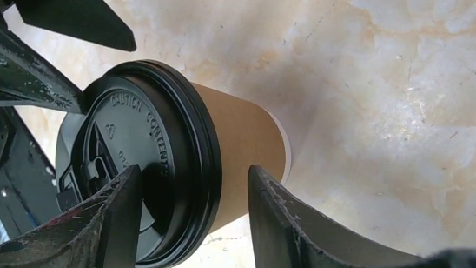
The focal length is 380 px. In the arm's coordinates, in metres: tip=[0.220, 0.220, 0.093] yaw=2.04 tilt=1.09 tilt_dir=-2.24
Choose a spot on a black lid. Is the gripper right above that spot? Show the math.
Black lid: at (148, 127)
Where the gripper would land: (197, 173)
Gap right in the image ≈ -0.008 m
Gap up in the image ≈ 0.017 m
Image right, in the arm's axes = (cos(yaw), sin(yaw)) = (cos(2.04), sin(2.04)) = (-0.452, 0.892)
Image up, in the arm's axes = (-sin(yaw), cos(yaw)) = (-0.892, -0.452)
Move = gap right × image right + gap up × image up = -0.008 × (-0.452, 0.892) + 0.017 × (-0.892, -0.452) = (-0.012, -0.015) m
Target = tip + move = (0.220, 0.220) + (-0.012, -0.015) = (0.208, 0.205) m
Distance to move = √((-0.012)² + (-0.015)²) = 0.019 m
Lined up (within 0.02 m)? 0.019 < 0.02, so yes
